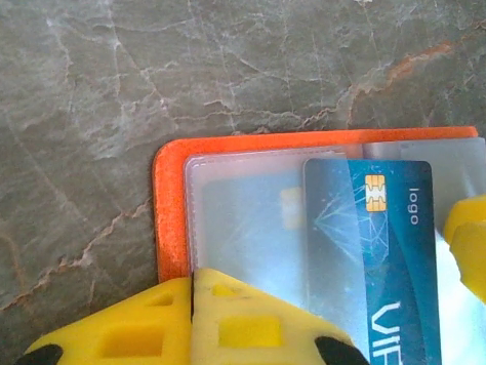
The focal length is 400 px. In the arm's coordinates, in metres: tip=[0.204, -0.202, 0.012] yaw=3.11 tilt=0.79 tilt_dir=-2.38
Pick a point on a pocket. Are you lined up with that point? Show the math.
Pocket: at (255, 241)
Going straight down, the gripper lands at: (188, 289)
Gap right in the picture ≈ 0.018 m
Gap up in the picture ≈ 0.010 m
Picture right, in the arm's axes = (cos(yaw), sin(yaw)) = (cos(3.11), sin(3.11)) = (-1.000, 0.032)
Picture up, in the arm's axes = (-sin(yaw), cos(yaw)) = (-0.032, -1.000)
Move = gap right * picture right + gap up * picture up = 0.018 * (-1.000, 0.032) + 0.010 * (-0.032, -1.000) = (-0.018, -0.009) m
Goal = tip + move = (0.204, -0.202) + (-0.018, -0.009) = (0.186, -0.211) m
Length of the move = sqrt((-0.018)^2 + (-0.009)^2) = 0.02012 m
Lined up (within 0.02 m)? 0.02012 >= 0.02, so no
